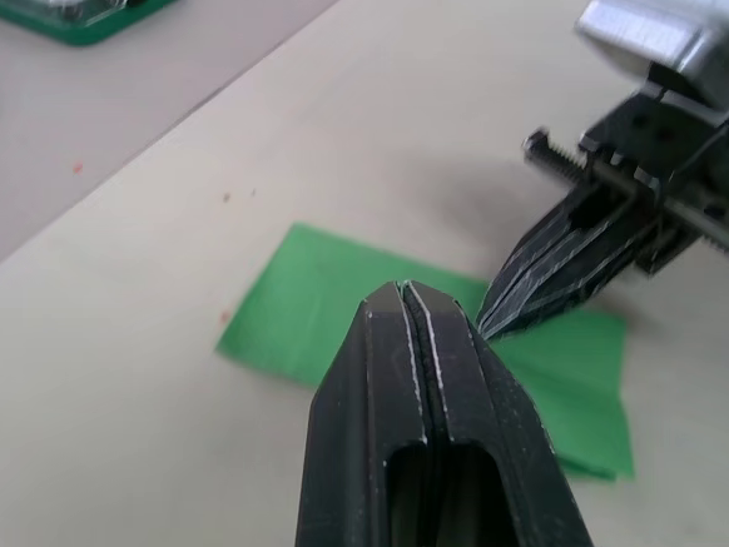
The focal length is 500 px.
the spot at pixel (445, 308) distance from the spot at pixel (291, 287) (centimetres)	13.4
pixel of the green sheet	(320, 308)
